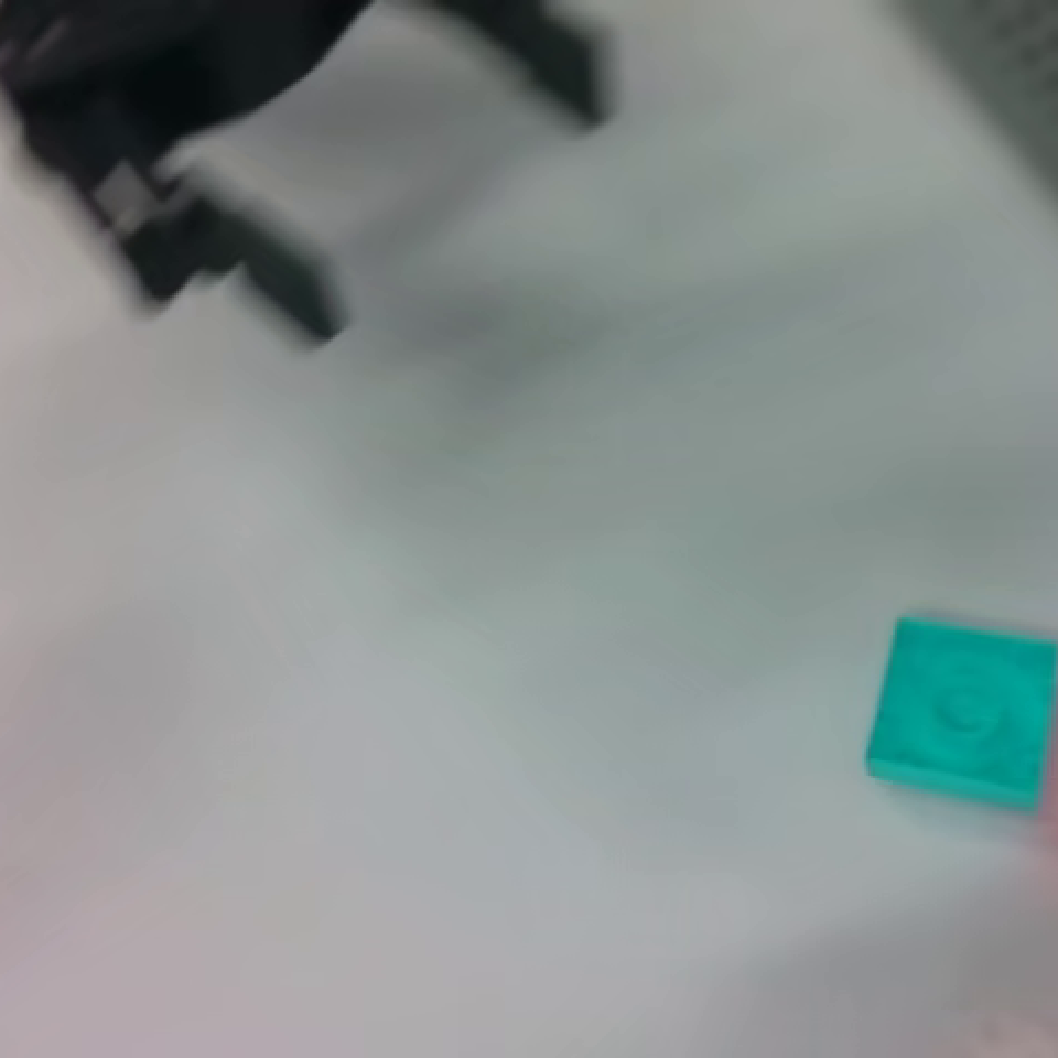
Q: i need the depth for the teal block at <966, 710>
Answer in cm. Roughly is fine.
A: 26 cm
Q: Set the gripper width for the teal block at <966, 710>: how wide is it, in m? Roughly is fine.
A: 0.03 m
